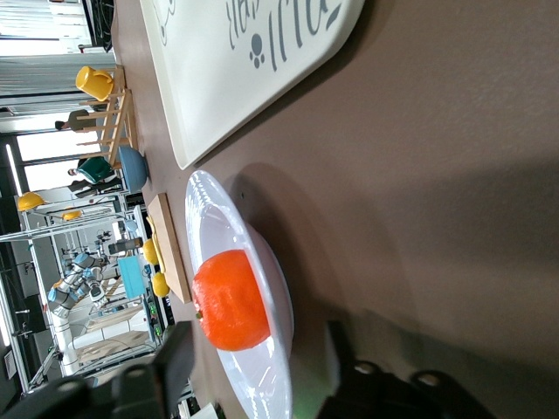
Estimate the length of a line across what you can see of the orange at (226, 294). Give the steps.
Real size ~ 6.9 cm
Opposite edges: (215, 254), (242, 349)
Size in the image = sqrt((242 - 215)**2 + (349 - 254)**2) = 99 px
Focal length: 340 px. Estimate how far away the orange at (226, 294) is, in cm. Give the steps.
Depth = focal length * real size / size in the image = 340 * 6.9 / 99 = 23.7 cm
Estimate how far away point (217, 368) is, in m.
0.607
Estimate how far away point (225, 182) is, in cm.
32.4
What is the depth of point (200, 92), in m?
0.322
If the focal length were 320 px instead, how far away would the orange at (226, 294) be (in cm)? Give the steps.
Depth = focal length * real size / size in the image = 320 * 6.9 / 99 = 22.3 cm
